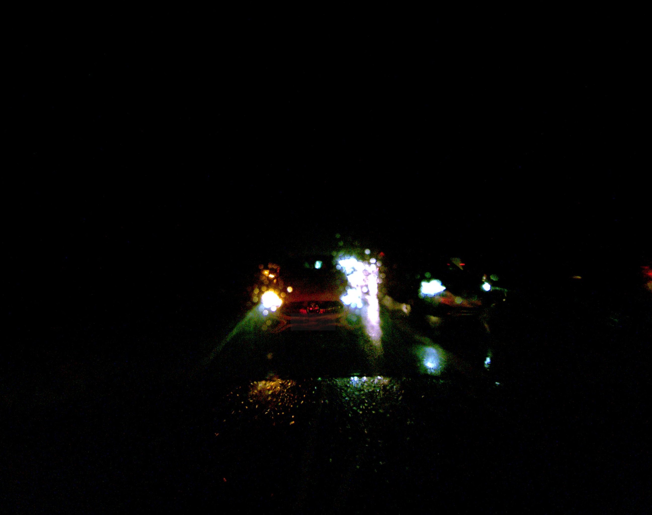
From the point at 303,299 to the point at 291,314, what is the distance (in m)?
0.32

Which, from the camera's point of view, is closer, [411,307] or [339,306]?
[339,306]

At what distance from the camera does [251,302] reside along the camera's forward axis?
7.48 meters

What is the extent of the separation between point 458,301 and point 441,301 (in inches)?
13.2

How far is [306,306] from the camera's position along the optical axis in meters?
3.77

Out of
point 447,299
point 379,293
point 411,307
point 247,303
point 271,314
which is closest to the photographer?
point 271,314

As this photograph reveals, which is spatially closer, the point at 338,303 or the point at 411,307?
the point at 338,303

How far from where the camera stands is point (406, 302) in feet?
19.1

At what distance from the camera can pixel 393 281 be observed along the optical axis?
258 inches

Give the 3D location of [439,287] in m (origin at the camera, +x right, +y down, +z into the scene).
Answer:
(2.44, 0.59, 4.97)

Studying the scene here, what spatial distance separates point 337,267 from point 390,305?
9.27ft

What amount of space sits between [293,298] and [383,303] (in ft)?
14.0

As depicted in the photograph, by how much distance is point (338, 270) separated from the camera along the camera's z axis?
5419 millimetres

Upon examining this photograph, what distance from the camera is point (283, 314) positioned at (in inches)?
145

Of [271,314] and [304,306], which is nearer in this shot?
[304,306]

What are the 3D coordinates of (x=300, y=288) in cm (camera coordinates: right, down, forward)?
(-54, 56, 455)

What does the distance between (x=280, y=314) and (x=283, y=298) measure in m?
0.39

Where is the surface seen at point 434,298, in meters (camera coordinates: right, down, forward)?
(2.31, 0.83, 4.95)

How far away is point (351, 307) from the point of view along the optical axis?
4.20 meters

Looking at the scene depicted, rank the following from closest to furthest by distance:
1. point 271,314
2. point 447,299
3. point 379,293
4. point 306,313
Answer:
point 306,313, point 271,314, point 447,299, point 379,293

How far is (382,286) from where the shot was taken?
7505mm

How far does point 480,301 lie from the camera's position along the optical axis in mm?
4807

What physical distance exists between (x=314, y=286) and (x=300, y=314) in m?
1.03
